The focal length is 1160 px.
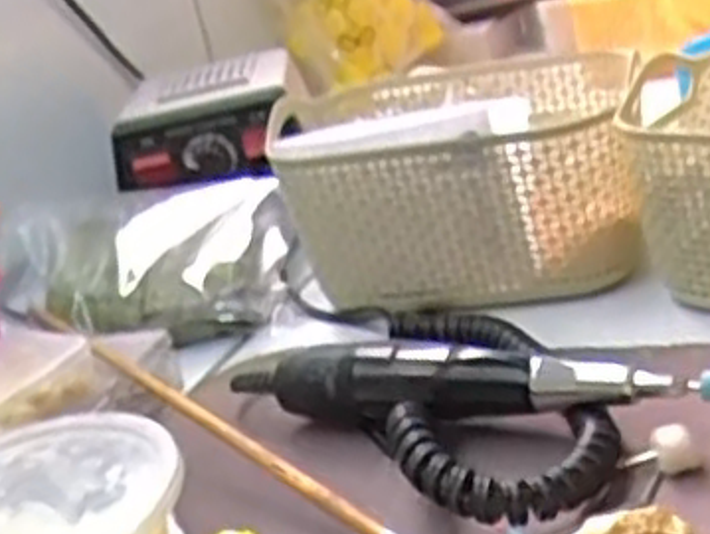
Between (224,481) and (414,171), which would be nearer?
(224,481)

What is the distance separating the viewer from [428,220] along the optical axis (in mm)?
501

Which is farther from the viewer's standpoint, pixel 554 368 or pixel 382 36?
pixel 382 36

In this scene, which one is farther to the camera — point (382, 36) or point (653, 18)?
point (382, 36)

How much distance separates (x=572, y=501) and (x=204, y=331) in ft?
0.816

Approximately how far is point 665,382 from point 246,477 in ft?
0.519

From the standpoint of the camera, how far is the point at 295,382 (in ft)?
1.466

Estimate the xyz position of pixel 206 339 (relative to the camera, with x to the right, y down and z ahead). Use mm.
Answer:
(-68, 33, 557)

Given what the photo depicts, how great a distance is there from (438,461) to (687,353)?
128 millimetres

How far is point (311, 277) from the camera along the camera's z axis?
0.565m

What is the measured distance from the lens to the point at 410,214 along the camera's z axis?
0.501 metres

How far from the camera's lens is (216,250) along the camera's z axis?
0.562 metres

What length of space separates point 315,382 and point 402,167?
105 mm

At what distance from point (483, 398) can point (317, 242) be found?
5.77 inches

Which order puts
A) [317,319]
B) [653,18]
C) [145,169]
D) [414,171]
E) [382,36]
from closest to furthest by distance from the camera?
[414,171], [317,319], [145,169], [653,18], [382,36]

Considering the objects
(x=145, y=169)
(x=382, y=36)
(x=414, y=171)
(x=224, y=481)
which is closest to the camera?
(x=224, y=481)

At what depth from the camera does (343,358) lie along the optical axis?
1.441 feet

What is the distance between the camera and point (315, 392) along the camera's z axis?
441 mm

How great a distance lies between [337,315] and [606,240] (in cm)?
13.4

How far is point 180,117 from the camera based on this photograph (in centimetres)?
64.8

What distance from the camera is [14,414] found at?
0.452 metres

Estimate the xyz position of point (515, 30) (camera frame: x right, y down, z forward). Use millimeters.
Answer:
(143, -212, 1023)

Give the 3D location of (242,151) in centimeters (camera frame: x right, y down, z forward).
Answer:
(-6.1, -6.3, 64.1)
